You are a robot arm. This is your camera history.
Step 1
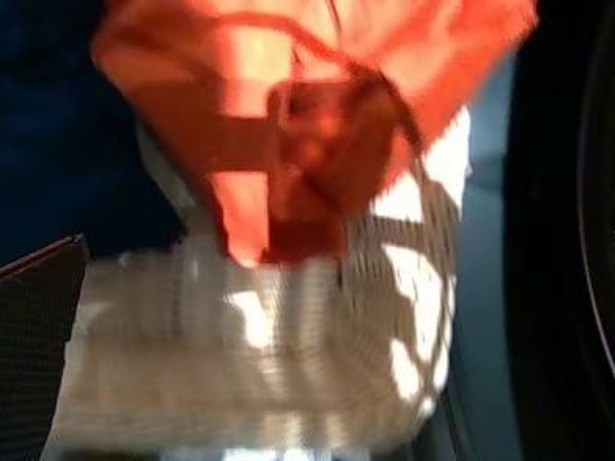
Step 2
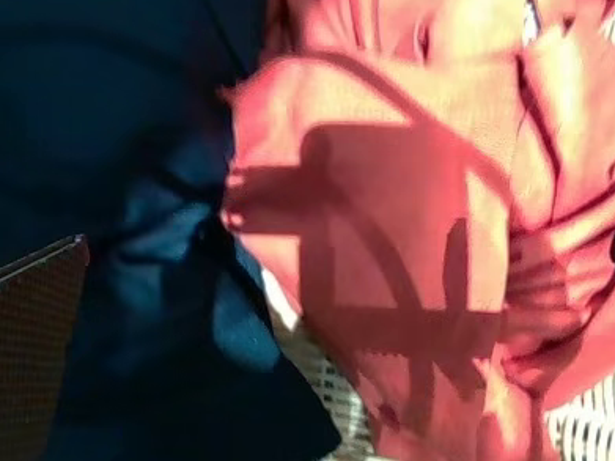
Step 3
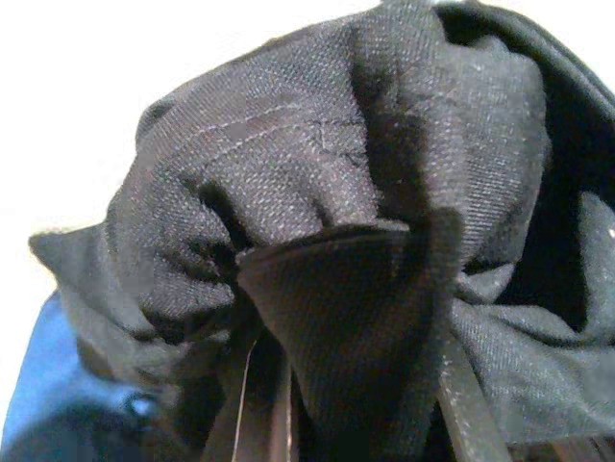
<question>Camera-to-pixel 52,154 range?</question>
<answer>Its depth is about 0.339 metres.</answer>
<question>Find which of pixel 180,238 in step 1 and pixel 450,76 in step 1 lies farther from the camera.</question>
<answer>Farther: pixel 180,238 in step 1</answer>
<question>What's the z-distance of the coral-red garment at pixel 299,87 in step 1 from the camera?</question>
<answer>Estimated at 0.243 metres.</answer>
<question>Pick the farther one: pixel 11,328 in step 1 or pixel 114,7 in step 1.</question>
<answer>That would be pixel 114,7 in step 1.</answer>
